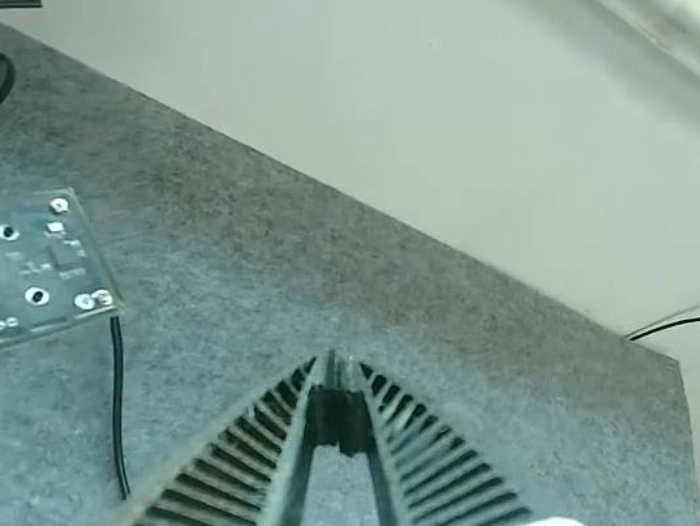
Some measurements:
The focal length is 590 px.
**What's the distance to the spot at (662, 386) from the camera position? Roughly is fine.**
52cm

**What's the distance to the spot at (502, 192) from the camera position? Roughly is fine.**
44cm

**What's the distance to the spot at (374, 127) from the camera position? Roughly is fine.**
42cm

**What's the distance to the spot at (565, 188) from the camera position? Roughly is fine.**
42cm

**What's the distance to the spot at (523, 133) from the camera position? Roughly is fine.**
39cm

